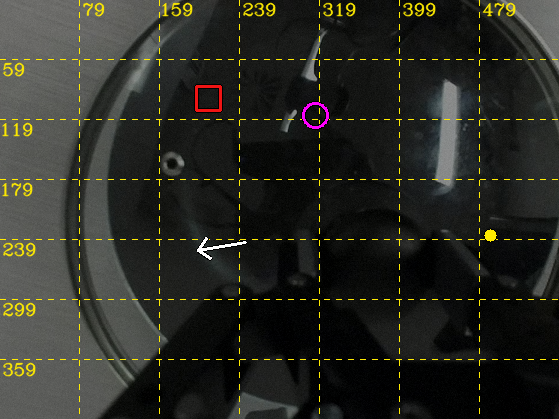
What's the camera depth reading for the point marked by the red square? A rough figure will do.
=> roughly 20 centimetres
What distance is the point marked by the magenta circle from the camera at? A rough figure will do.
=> roughly 20 centimetres
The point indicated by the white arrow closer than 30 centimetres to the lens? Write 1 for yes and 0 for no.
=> 1
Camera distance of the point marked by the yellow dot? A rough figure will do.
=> roughly 22 centimetres
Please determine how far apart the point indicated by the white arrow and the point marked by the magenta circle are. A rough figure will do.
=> roughly 9 centimetres
